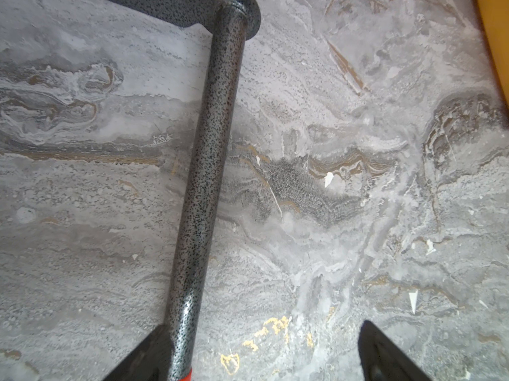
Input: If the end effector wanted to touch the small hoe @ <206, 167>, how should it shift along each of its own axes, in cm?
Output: 3.7 cm left, 4.4 cm up and 7.2 cm forward
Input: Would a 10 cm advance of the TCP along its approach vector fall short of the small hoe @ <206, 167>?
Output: no
